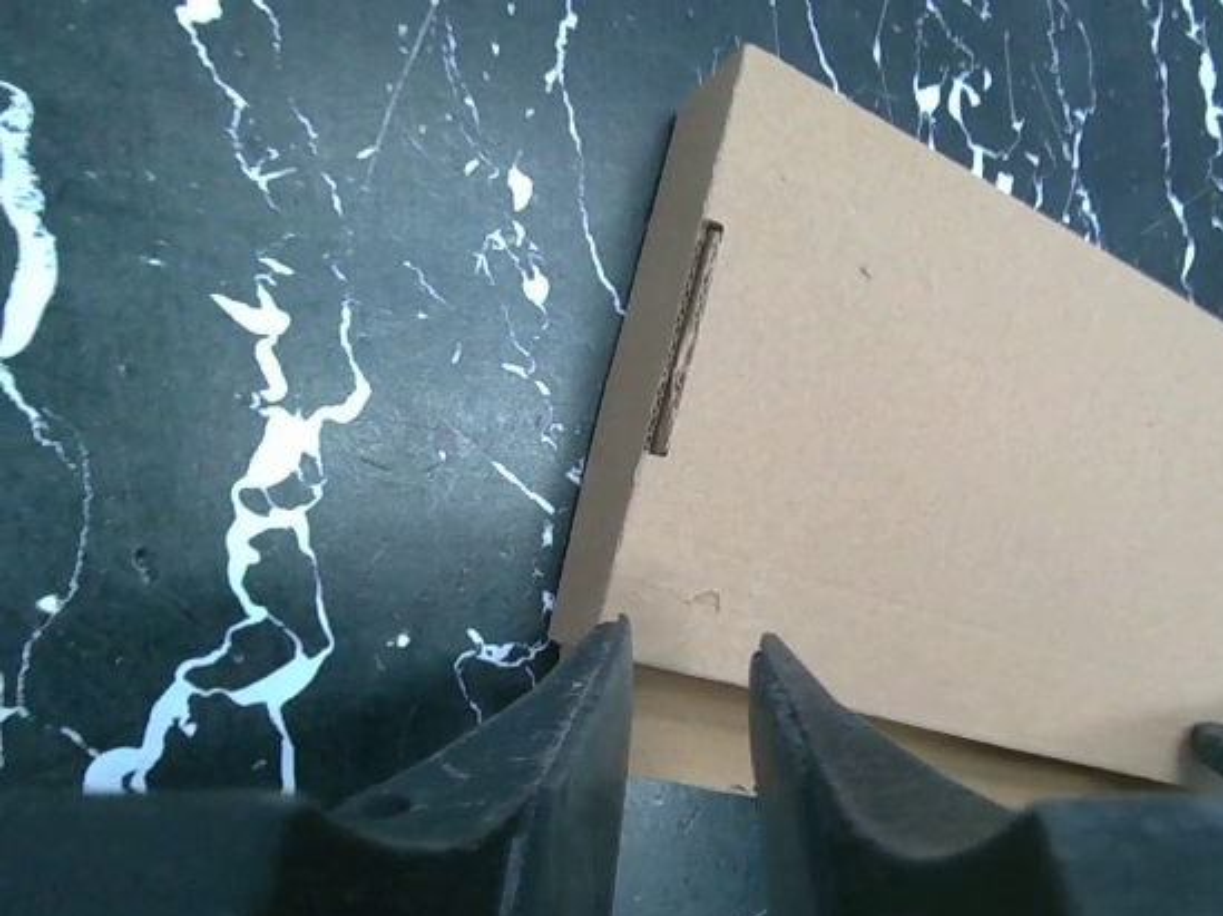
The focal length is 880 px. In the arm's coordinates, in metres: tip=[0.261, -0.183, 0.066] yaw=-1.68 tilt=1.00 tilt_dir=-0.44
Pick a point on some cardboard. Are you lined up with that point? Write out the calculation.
Cardboard: pixel (914, 435)
Spot straight below the gripper: (636, 643)
Error right in the image: about 0.066 m
Error up in the image: about 0.044 m
Image right, in the arm's axes = (cos(yaw), sin(yaw)) = (cos(-1.68), sin(-1.68)) = (-0.109, -0.994)
Image up, in the arm's axes = (-sin(yaw), cos(yaw)) = (0.994, -0.109)
Move = error right * image right + error up * image up = 0.066 * (-0.109, -0.994) + 0.044 * (0.994, -0.109) = (0.037, -0.070) m
Goal = tip + move = (0.261, -0.183) + (0.037, -0.070) = (0.298, -0.253) m
Distance to move = sqrt(0.037^2 + (-0.070)^2) = 0.079 m
Lined up (within 0.02 m)? 0.079 >= 0.02, so no
